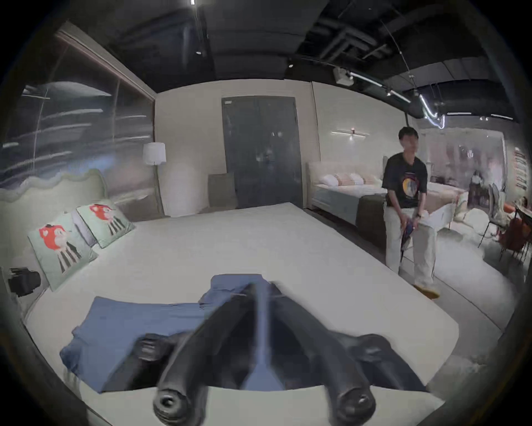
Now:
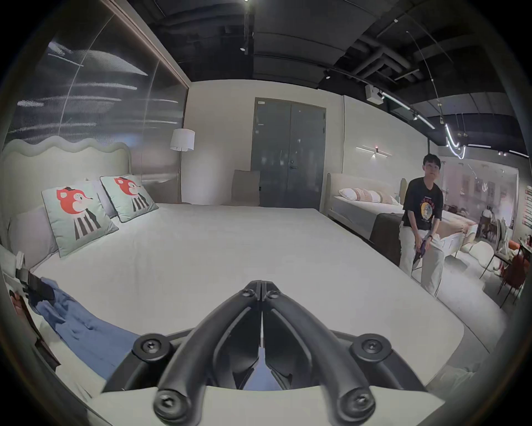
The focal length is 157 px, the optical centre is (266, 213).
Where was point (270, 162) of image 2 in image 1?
[245, 161]
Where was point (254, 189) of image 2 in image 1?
[230, 191]
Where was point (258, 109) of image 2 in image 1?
[226, 109]
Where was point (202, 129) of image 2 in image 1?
[174, 138]
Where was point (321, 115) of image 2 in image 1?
[291, 105]
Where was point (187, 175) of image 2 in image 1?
[166, 187]
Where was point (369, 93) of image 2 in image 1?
[337, 75]
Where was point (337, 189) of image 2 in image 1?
[318, 177]
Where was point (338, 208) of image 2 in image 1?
[320, 196]
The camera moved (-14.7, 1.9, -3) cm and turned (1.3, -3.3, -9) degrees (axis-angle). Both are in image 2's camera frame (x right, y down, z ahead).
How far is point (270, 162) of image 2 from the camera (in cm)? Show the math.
In image 1: (245, 161)
Lens distortion: small
Corrected for the turn = (245, 161) rotated by (-1.3, 3.3, 9) degrees = (262, 163)
Parallax in x = 262 - 270 = -8 px, too small to triangulate
Depth ≈ 284.9 cm
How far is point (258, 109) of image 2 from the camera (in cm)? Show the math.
In image 1: (226, 109)
Lens distortion: too large to triangulate
Depth ≈ 255.9 cm
